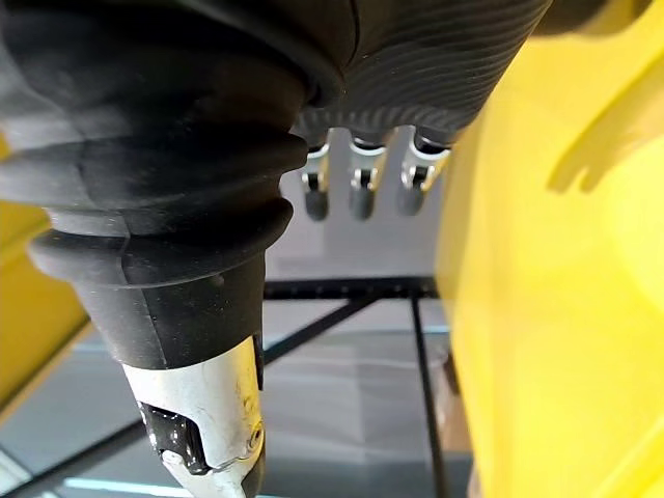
**Question:** Given 20 cm, is point (393, 116) nearer the camera than that?
**Answer:** Yes.

**Question:** At what distance from the camera does point (187, 400) appear? (in cm)
**Answer:** 7.9 cm.

**Question:** Tell me how far into the scene point (141, 399) sits, measured from the camera. (in cm)
**Answer:** 8.3 cm.

**Question:** Please compute the straight-line distance between point (465, 86) and point (241, 196). (in cm)
**Answer:** 6.8 cm.

**Question:** Please compute the straight-line distance between point (141, 399) and point (187, 400). (in cm)
**Answer:** 1.5 cm.

**Question:** Camera-to-point (465, 86) range? (in cm)
**Answer:** 8.5 cm.

**Question:** Depth of point (223, 426) from the viewer? (in cm)
**Answer:** 8.4 cm.

